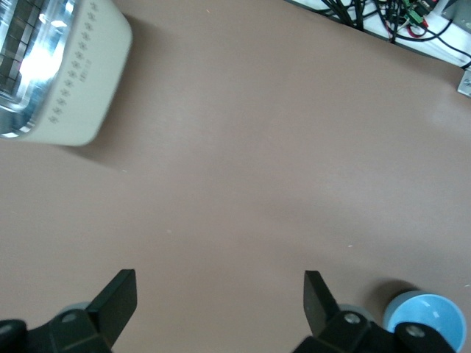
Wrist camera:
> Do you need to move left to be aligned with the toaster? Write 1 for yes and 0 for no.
1
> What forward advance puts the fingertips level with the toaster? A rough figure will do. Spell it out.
Twenty centimetres.
